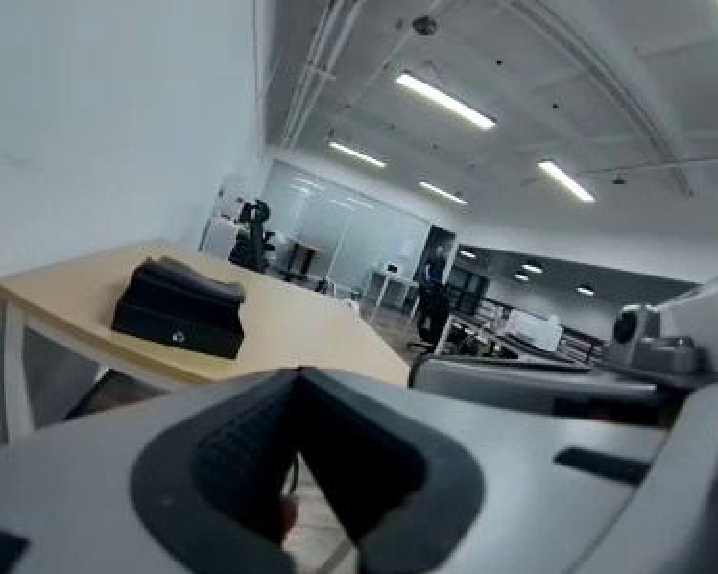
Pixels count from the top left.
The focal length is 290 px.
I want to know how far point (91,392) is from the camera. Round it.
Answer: That's 96 centimetres.
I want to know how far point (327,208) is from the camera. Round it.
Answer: That's 469 centimetres.
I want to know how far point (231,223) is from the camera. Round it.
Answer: That's 230 centimetres.
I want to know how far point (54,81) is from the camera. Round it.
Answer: That's 25 centimetres.
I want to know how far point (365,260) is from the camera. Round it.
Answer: That's 500 centimetres.
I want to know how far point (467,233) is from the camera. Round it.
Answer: That's 542 centimetres.
